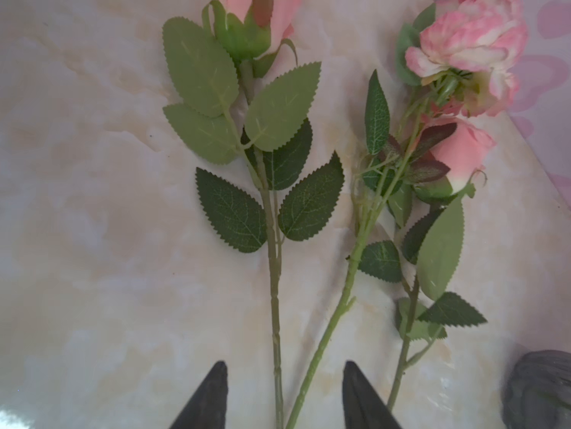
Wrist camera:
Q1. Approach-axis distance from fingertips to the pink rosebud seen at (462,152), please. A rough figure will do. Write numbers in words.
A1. twelve centimetres

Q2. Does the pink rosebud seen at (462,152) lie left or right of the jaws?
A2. right

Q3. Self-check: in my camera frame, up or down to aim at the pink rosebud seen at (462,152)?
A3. up

